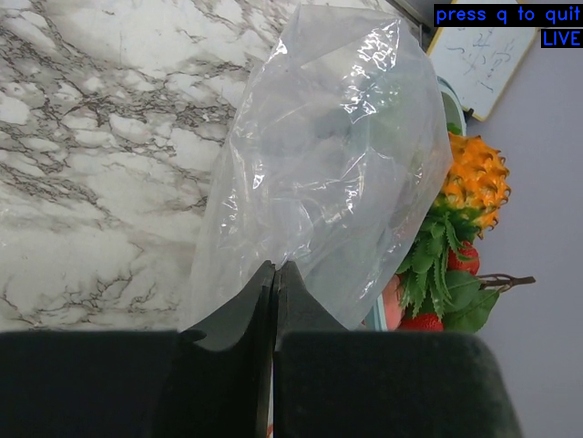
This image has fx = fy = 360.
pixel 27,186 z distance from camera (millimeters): 288
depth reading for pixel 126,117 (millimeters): 339
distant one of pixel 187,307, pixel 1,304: pixel 187,307
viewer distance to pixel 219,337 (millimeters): 73
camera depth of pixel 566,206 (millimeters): 698
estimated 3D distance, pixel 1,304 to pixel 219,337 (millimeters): 297
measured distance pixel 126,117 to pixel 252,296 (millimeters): 306
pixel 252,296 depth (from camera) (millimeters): 102
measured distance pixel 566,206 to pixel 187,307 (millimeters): 736
